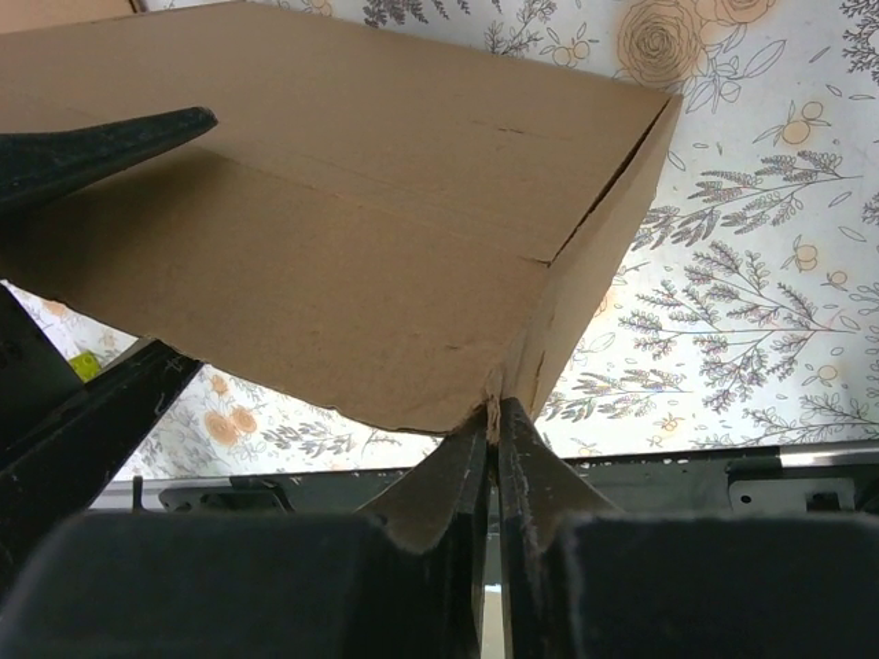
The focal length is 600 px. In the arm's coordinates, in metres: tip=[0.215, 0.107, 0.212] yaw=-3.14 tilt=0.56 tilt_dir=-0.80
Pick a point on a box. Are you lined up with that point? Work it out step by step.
Box: at (323, 234)
Spot straight below the gripper: (537, 354)
Error right in the picture ≈ -0.051 m
Error up in the picture ≈ 0.037 m
Picture right, in the arm's axes = (cos(yaw), sin(yaw)) = (cos(-3.14), sin(-3.14)) = (-1.000, -0.002)
Picture up, in the arm's axes = (-sin(yaw), cos(yaw)) = (0.002, -1.000)
Move = error right × picture right + error up × picture up = -0.051 × (-1.000, -0.002) + 0.037 × (0.002, -1.000) = (0.051, -0.037) m
Goal = tip + move = (0.215, 0.107) + (0.051, -0.037) = (0.266, 0.070) m
Length of the move = √(0.051² + (-0.037)²) = 0.063 m
Lined up (within 0.02 m)? 0.063 ≥ 0.02, so no
